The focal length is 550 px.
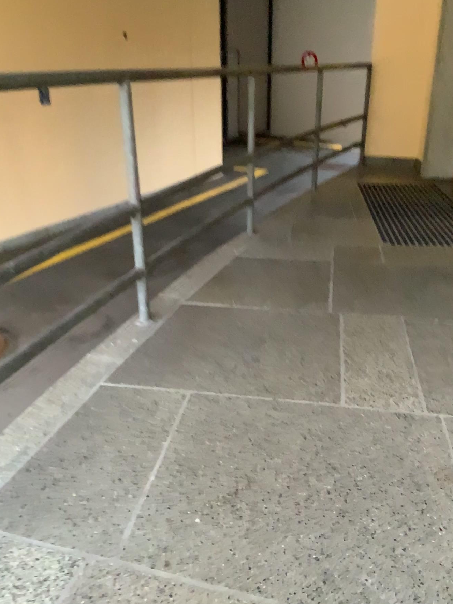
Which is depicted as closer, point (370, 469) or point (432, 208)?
point (370, 469)

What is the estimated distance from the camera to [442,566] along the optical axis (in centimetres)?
112

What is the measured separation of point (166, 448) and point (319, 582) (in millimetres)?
551

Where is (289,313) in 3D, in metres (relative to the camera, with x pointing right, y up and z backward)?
(0.26, -0.05, -2.26)

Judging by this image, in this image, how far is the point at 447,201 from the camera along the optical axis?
4.07 meters

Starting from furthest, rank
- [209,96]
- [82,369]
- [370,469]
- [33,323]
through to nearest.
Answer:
[33,323], [209,96], [82,369], [370,469]

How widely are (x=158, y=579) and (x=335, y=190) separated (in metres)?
3.54

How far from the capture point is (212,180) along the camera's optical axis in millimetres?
2670

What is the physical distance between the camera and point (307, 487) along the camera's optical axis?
1337mm

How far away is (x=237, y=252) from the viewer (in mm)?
3009

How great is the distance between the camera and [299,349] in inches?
77.9

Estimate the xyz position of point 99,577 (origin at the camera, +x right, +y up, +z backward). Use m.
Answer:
(-0.26, -0.56, -1.11)

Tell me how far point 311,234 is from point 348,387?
1745 millimetres

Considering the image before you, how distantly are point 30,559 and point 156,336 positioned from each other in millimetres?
1022

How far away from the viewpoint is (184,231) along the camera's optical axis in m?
2.50

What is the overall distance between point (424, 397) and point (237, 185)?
66.5 inches

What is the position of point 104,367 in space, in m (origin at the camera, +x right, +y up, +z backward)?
(-0.42, -0.22, -1.88)

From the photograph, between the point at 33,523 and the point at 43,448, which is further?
the point at 43,448

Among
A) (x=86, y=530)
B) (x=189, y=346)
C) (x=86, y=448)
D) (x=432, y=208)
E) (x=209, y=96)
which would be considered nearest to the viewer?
(x=86, y=530)

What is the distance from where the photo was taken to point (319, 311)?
2283mm

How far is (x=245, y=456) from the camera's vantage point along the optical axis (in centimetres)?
145

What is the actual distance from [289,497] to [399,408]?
52cm
